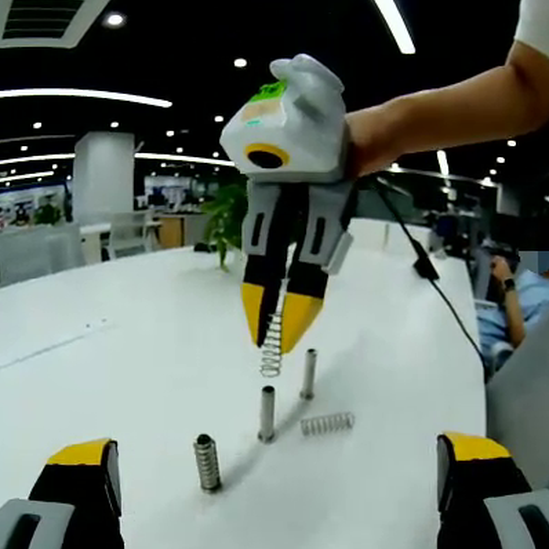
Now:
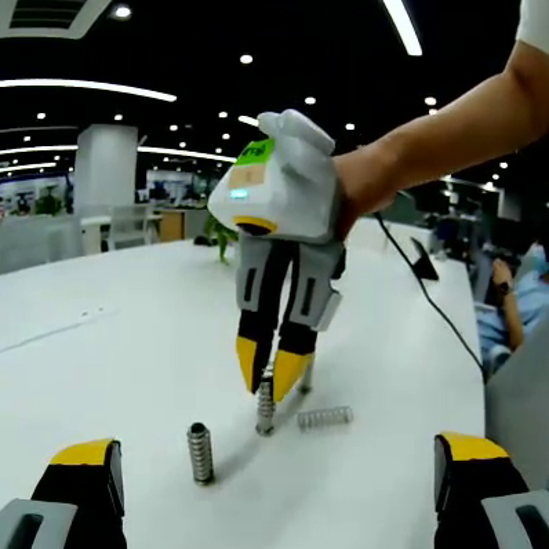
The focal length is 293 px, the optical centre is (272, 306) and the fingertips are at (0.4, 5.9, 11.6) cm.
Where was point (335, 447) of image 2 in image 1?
[338, 452]
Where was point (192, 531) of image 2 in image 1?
[199, 538]
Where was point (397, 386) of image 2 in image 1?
[399, 389]
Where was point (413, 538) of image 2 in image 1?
[416, 541]
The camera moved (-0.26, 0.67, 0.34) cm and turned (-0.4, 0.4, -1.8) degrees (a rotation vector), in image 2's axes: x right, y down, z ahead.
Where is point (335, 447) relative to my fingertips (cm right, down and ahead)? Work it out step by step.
Same point in image 1: (338, 452)
Lens distortion: too large to triangulate
Depth ≈ 23.9 cm
Right of the camera ≈ 5.7 cm
Down from the camera ≈ 12.8 cm
Offset = (right, down, depth) − fingertips = (5.7, 12.8, 23.9) − (0.4, 5.9, 11.6) = (5.3, 6.9, 12.3) cm
Between the fingers? no
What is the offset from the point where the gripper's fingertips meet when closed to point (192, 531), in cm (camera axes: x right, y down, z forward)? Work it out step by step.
Same point in image 1: (199, 538)
Lens distortion: too large to triangulate
Depth ≈ 15.0 cm
Right of the camera ≈ -5.5 cm
Down from the camera ≈ 15.4 cm
Offset = (right, down, depth) − fingertips = (-5.5, 15.4, 15.0) − (0.4, 5.9, 11.6) = (-5.9, 9.5, 3.4) cm
Between the fingers? no
